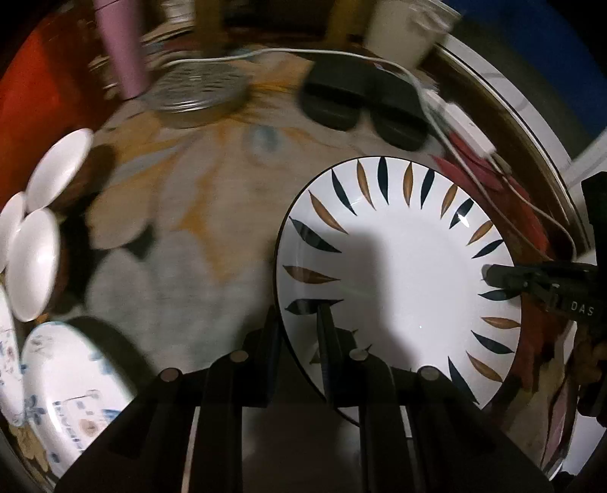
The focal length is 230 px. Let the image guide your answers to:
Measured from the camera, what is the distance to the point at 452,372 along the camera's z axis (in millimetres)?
129

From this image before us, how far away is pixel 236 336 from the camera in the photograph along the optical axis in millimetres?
166

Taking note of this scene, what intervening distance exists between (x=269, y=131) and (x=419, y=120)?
0.700 feet

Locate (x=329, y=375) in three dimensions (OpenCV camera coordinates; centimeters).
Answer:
(0.9, 4.1, 7.1)

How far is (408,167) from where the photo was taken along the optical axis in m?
0.17

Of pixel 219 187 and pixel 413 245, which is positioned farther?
pixel 219 187

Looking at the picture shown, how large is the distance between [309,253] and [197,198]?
0.430 ft

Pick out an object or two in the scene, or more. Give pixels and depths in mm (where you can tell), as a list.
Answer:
- white cable [436,126]
- bear plates [71,382]
- metal grille tin [201,95]: 205 mm
- desk [212,234]: 191 mm

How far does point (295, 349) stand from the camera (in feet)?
0.34

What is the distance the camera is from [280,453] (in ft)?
0.45

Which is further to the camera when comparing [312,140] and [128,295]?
[312,140]

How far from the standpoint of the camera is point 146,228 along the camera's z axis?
181mm

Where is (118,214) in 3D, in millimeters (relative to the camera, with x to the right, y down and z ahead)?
(-186, -38, 179)

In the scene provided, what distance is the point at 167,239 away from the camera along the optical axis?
18.2cm

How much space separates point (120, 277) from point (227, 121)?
0.21 metres

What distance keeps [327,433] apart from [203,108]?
34.3cm

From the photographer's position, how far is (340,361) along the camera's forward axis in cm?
7.5

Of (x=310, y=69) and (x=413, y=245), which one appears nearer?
(x=413, y=245)
